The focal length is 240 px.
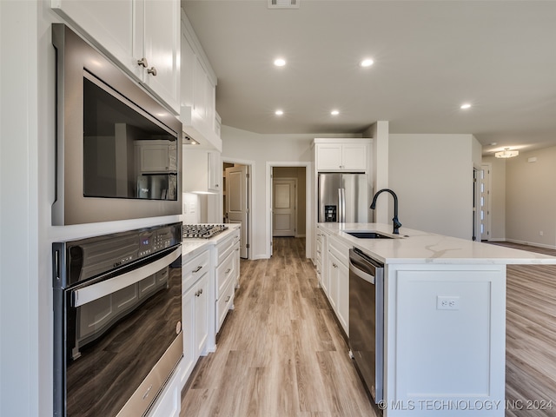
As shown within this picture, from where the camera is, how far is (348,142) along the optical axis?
438 centimetres

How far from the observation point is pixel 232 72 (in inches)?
104

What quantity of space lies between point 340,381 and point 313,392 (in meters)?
0.21

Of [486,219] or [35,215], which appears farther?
[486,219]

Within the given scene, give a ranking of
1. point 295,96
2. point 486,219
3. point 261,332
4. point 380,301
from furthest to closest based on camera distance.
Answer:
point 486,219
point 295,96
point 261,332
point 380,301

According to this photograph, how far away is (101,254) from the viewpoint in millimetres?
606

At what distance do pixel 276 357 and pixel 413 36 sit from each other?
9.24 ft

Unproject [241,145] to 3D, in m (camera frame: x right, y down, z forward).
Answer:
(-0.72, -1.25, 4.87)

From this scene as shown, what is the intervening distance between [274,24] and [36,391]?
2347 mm

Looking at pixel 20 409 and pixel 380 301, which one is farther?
pixel 380 301

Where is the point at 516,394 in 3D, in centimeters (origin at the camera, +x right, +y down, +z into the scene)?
(146, 114, 149)

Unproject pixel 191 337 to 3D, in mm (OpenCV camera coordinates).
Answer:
(-524, 781, 1480)

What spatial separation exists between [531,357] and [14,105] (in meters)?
3.07

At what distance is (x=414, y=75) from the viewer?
2.70 meters

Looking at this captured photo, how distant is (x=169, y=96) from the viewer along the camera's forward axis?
1.06m

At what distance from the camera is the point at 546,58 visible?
93.4 inches

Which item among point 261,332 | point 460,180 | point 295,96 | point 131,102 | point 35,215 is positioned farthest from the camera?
point 460,180

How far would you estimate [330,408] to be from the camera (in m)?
1.39

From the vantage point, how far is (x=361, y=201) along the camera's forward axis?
166 inches

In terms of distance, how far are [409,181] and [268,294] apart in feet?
12.8

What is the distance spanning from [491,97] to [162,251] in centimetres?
439

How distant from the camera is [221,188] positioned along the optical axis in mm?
3549
